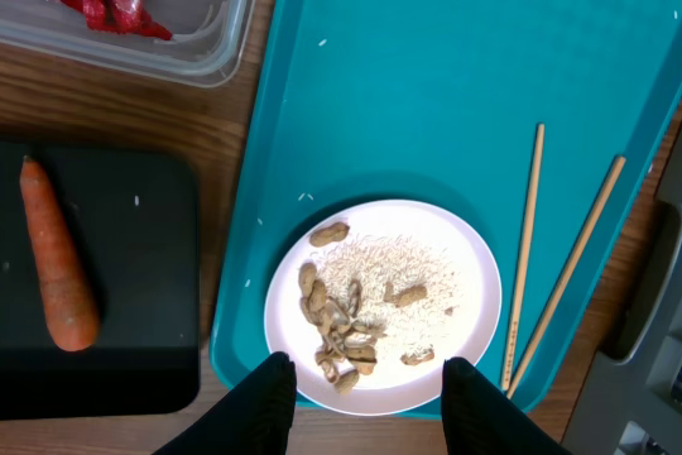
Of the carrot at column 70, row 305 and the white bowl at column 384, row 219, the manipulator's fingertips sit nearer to the white bowl.
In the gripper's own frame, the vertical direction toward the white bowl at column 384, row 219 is down.
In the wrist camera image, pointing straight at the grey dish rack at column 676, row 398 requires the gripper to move down.
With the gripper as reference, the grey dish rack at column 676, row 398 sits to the right.
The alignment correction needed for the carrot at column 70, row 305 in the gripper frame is 19.3 centimeters left and 8.8 centimeters down.
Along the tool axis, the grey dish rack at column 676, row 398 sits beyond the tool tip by 16.5 centimeters.
